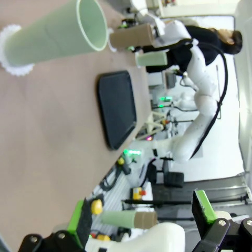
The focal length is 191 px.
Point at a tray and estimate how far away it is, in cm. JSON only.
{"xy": [117, 107], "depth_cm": 70.0}
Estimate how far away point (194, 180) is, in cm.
405.8
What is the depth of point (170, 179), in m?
3.754
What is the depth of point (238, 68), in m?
3.179
